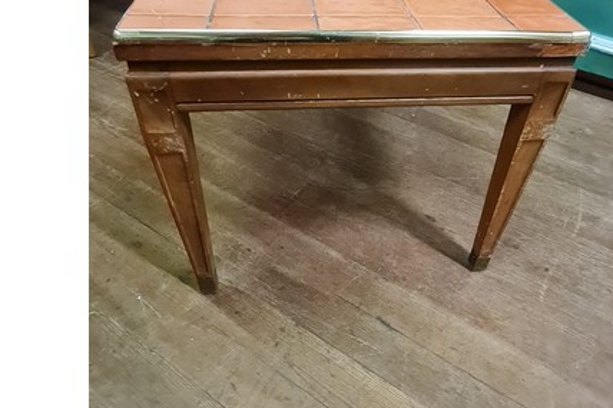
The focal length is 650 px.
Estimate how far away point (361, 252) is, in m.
0.936
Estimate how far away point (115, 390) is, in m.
0.760
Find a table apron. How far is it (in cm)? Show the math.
Pixel: (347, 88)
Edge pixels: (132, 88), (570, 79)
Span in pixels = √((570 − 132)² + (88 − 79)²) = 438 px
Physical span ≈ 45.3 cm
Distance from the camera = focal length × physical span / span in pixels = 650 × 45.3 / 438 = 67.2 cm
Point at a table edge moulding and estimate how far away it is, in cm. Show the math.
Pixel: (343, 27)
Edge pixels: (123, 19), (587, 40)
Span in pixels = √((587 − 123)² + (40 − 19)²) = 464 px
Physical span ≈ 49.1 cm
Distance from the camera = focal length × physical span / span in pixels = 650 × 49.1 / 464 = 68.8 cm
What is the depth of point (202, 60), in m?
0.622
